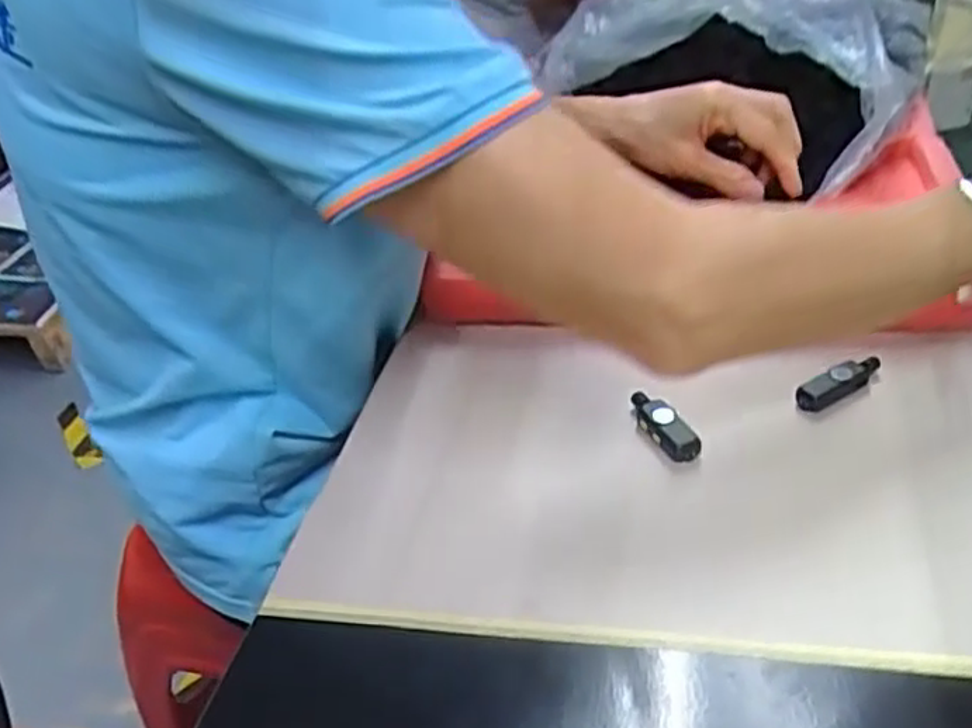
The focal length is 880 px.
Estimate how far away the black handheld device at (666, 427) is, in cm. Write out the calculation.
Endpoints: (632, 394), (697, 459)
Actual size ≈ 5.1 cm
Apparent size = √((697 - 632)² + (459 - 394)²) = 92 px
Distance = focal length × actual size / apparent size = 880 × 5.1 / 92 = 48.8 cm
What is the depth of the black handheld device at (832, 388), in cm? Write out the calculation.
Endpoints: (796, 405), (880, 359)
Actual size ≈ 5.5 cm
Apparent size = √((880 - 796)² + (405 - 359)²) = 96 px
Distance = focal length × actual size / apparent size = 880 × 5.5 / 96 = 50.4 cm
